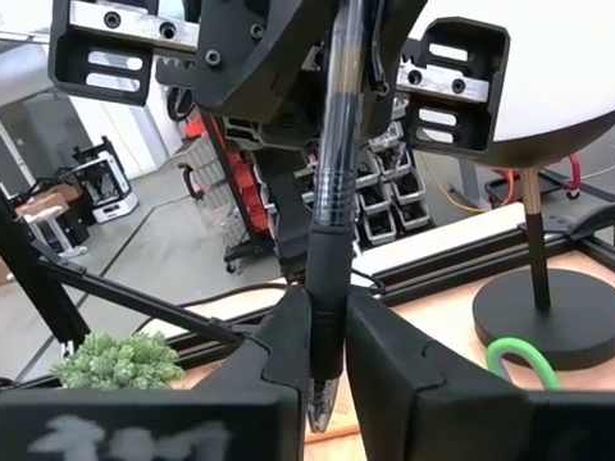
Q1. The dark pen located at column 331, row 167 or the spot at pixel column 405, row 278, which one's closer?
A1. dark pen located at column 331, row 167

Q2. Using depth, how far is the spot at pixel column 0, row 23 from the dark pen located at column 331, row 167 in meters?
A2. 5.53

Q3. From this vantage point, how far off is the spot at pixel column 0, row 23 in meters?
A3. 4.10

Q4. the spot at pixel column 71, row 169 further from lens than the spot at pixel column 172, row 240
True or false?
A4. True.

